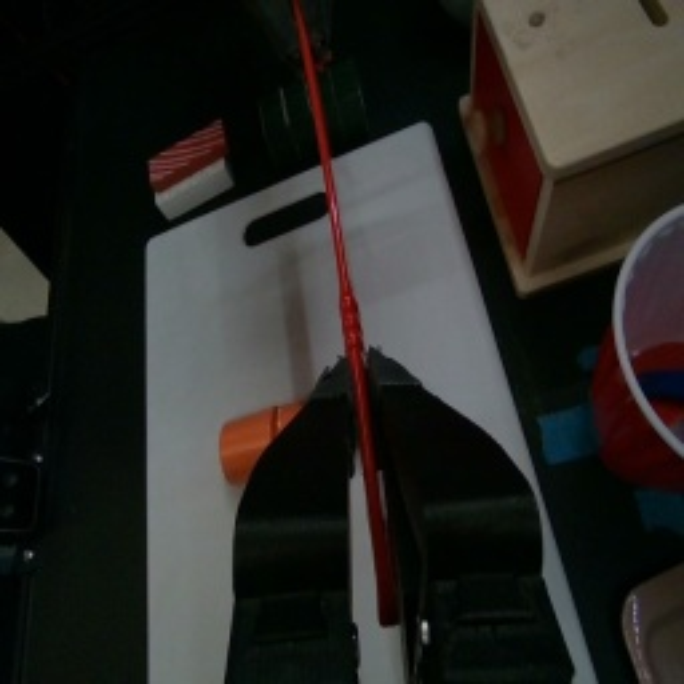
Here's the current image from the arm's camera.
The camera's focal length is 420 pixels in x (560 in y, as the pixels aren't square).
Give the range difference of point (305, 292) relative to point (575, 134).
A) 0.144 m B) 0.081 m
A
What's the distance from my viewpoint to point (647, 436)?
A) 0.089 m B) 0.180 m C) 0.127 m
B
From the camera, how far is point (175, 394)?
A) 0.199 m B) 0.650 m C) 0.360 m D) 1.173 m
C
Say whether point (618, 166) sits closer to the lens than point (490, 188) does.
A) Yes B) No
A
Could you estimate how far point (444, 244) is from the camera?
A) 0.182 m B) 0.349 m C) 0.667 m D) 0.095 m
B
What is the true 3D distance from point (305, 292) to point (575, 134)?
A) 0.080 m B) 0.361 m C) 0.218 m D) 0.132 m
C
